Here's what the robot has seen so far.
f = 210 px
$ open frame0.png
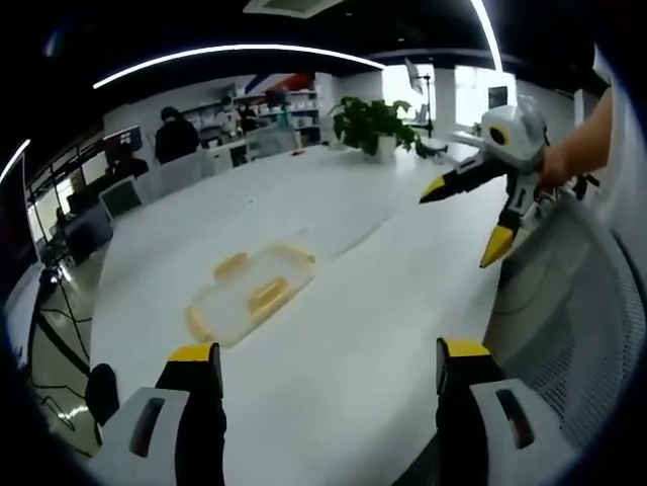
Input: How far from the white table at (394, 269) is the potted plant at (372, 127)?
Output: Approximately 645 mm.
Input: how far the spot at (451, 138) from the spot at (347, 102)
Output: I'd say 3697 mm.
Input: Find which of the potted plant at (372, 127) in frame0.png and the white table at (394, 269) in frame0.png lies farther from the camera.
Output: The more distant is the potted plant.
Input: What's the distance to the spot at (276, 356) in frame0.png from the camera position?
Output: It's 200 mm away.
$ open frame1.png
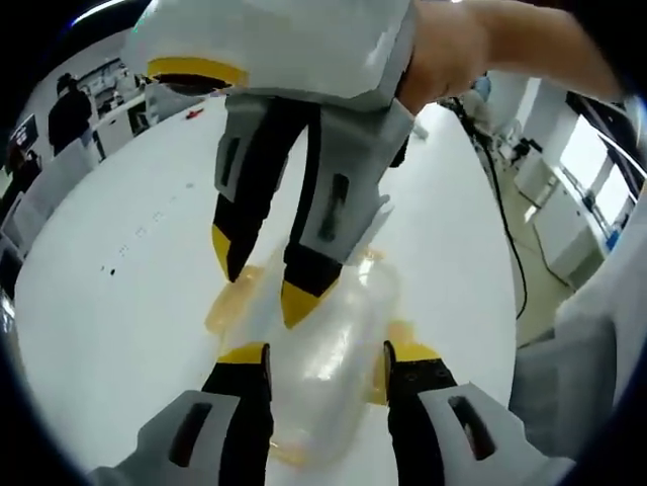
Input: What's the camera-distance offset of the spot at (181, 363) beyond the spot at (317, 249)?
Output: About 66 mm further away.
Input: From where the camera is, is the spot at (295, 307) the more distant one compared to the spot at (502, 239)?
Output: no
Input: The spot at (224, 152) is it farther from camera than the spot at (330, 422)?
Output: no
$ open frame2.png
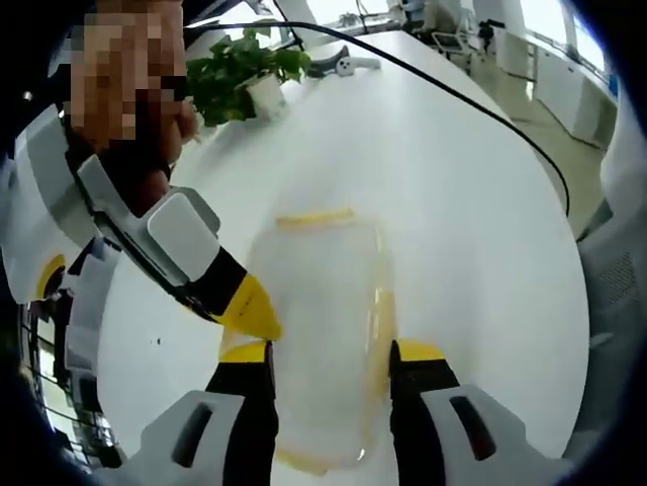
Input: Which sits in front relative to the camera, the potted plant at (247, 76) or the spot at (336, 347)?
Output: The closer one is the spot at (336, 347).
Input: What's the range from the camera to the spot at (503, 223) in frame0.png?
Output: The depth is 173 mm.
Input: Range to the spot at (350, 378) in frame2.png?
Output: Somewhere near 158 mm.
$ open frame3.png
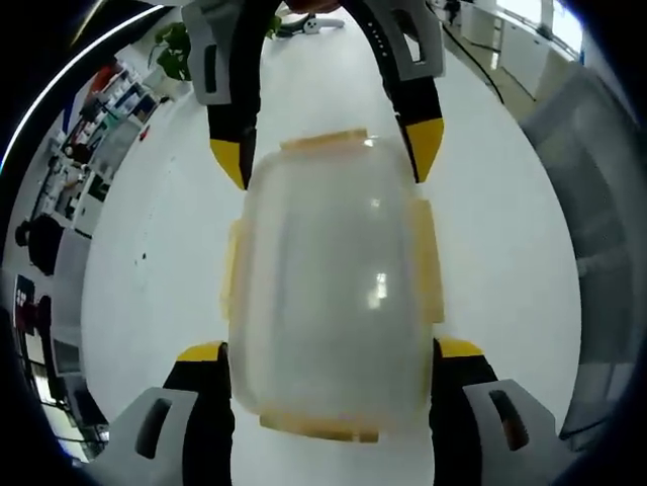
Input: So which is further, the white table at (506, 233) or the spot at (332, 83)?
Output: The farther one is the spot at (332, 83).
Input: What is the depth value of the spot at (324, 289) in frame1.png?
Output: It's about 98 mm away.
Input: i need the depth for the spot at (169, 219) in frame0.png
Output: Approximately 540 mm.
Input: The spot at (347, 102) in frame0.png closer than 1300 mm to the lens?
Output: yes
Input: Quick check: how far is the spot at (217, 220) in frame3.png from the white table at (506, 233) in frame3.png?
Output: It's about 305 mm.
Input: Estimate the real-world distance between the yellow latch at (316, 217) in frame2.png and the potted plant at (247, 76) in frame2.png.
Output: Best guess: 397 mm.
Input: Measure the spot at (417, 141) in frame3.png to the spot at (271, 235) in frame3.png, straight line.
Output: I get 135 mm.
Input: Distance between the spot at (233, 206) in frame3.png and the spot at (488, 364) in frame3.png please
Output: I'd say 261 mm.
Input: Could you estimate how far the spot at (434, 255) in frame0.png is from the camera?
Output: Around 316 mm.
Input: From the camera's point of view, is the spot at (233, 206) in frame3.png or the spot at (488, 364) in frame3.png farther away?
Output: The spot at (233, 206) in frame3.png is deeper.
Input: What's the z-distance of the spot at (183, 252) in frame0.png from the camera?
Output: Depth: 373 mm.
